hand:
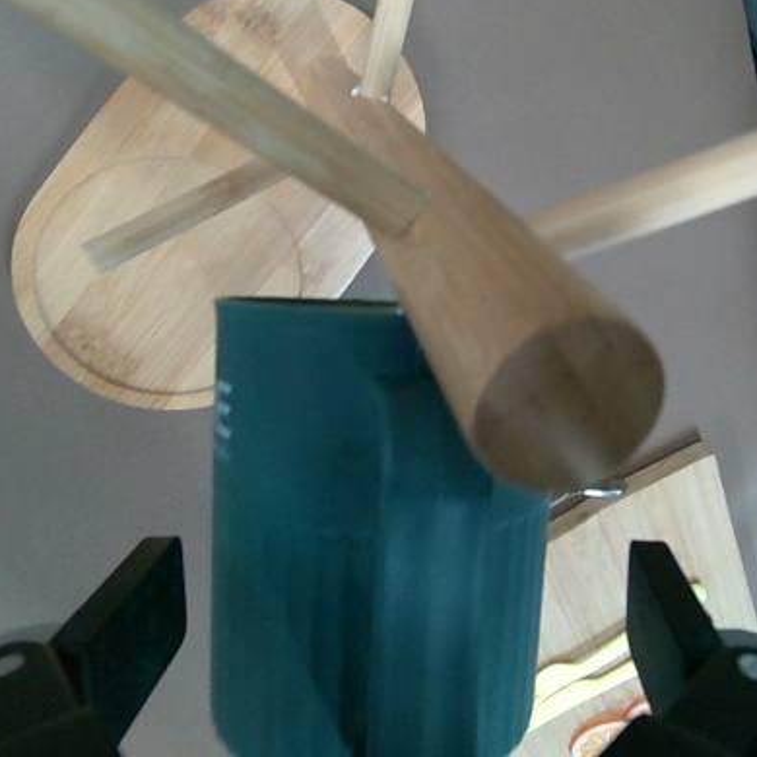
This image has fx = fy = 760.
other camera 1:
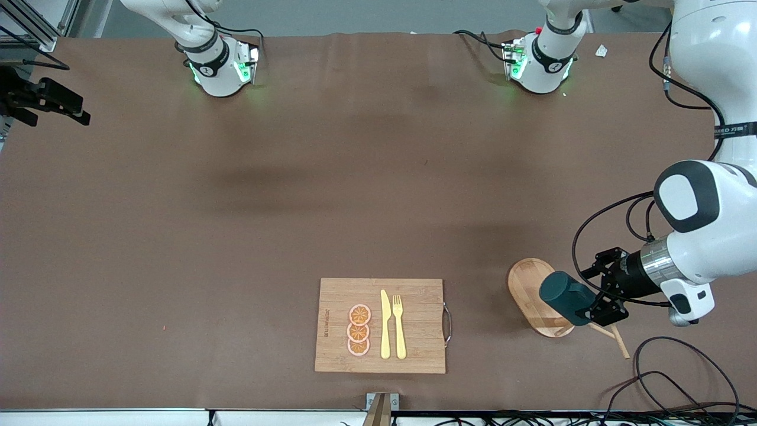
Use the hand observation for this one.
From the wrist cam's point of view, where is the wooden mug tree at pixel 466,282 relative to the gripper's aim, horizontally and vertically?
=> 1.2 cm right, then 7.0 cm up
